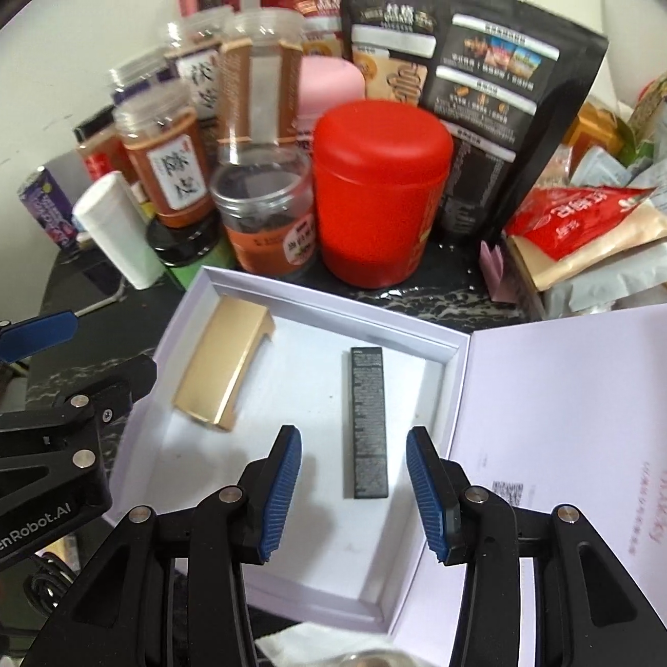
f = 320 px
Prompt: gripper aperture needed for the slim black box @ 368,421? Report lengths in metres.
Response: 0.025 m

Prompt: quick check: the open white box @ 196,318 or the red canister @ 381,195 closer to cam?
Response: The red canister

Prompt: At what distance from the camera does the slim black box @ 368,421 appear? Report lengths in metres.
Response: 0.226 m

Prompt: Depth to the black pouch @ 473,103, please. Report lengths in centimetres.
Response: 18.1 cm

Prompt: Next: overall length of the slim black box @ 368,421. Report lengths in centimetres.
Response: 11.4 cm

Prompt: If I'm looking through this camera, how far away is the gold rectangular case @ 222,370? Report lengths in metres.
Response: 0.217 m

